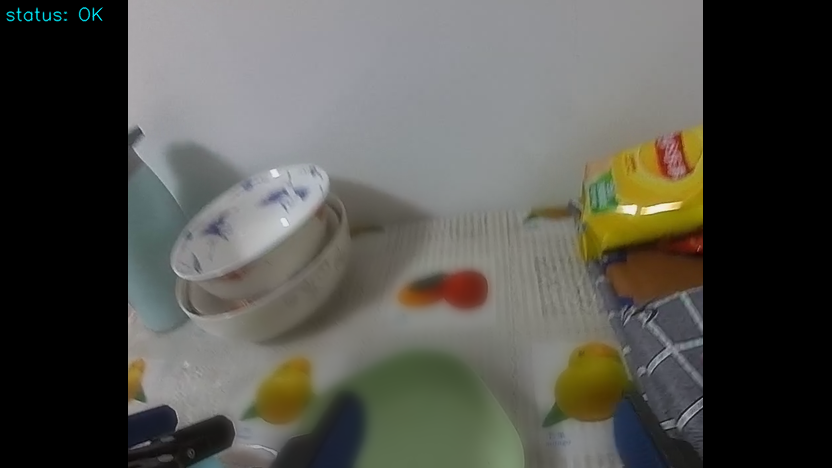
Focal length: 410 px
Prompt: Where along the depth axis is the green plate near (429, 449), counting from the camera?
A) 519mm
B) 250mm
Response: B)

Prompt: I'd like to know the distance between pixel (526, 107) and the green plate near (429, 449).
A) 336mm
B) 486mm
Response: A)

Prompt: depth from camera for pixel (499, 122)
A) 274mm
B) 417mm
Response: B)

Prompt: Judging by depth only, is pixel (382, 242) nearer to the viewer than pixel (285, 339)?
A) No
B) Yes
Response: A)

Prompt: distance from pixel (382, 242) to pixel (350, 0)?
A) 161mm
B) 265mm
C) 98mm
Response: B)

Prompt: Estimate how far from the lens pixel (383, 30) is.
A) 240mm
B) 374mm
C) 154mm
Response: B)

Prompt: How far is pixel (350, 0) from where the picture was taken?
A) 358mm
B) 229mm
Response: A)

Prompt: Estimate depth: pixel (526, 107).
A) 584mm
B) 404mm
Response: B)

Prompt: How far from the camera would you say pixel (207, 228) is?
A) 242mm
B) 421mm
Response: B)

